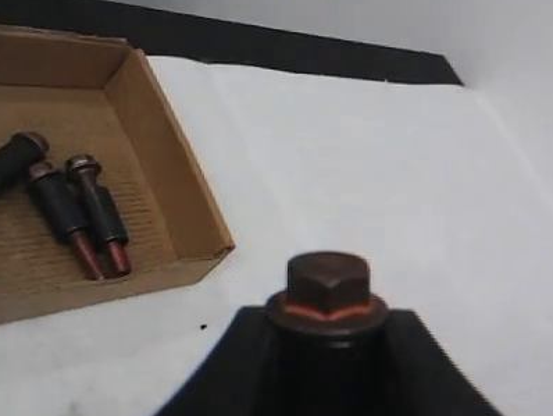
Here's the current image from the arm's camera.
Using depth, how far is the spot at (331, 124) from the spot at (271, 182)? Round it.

approximately 11cm

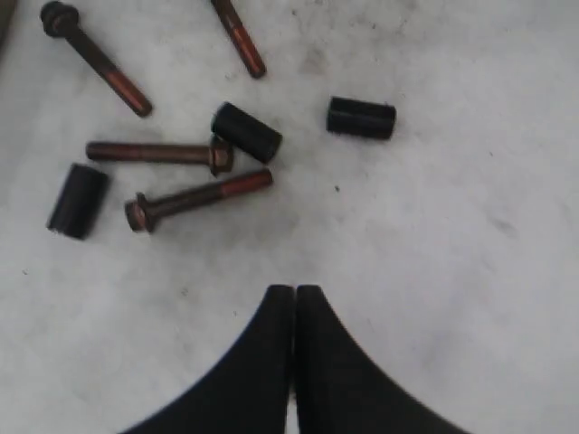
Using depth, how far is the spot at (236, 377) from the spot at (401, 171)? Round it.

approximately 18cm

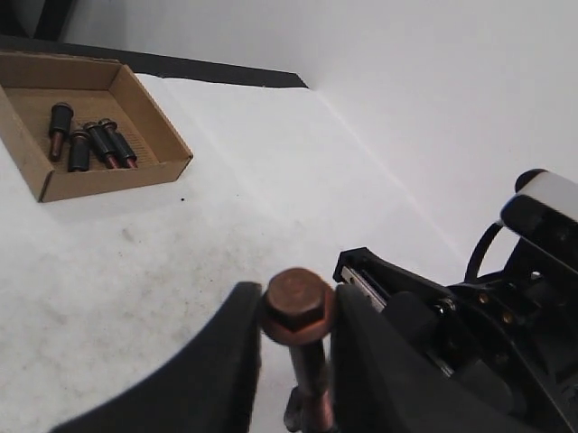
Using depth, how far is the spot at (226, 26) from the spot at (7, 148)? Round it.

approximately 72cm

